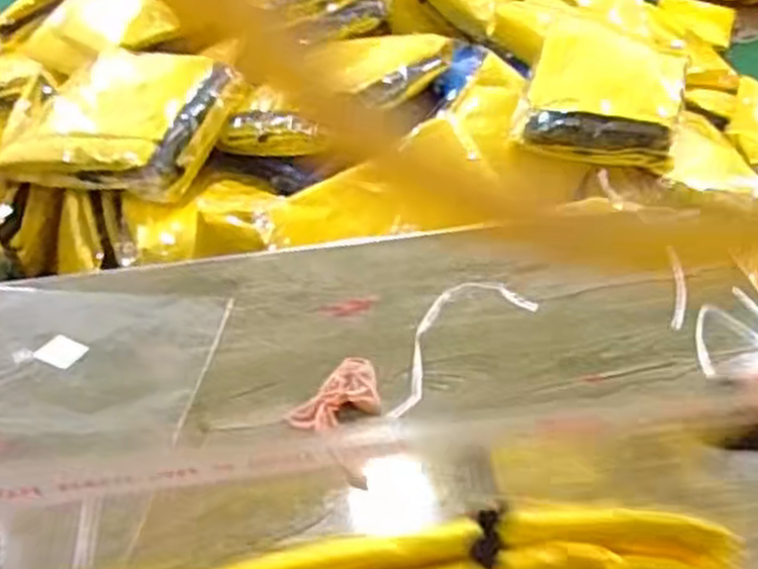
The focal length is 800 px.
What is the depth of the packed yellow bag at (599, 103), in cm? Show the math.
Edge pixels: (528, 76), (680, 114)
True span ≈ 24.0 cm
Span in pixels = √((680 − 528)² + (114 − 76)²) = 157 px
Depth = focal length × true span ÷ span in pixels = 800 × 24.0 ÷ 157 = 122.3 cm
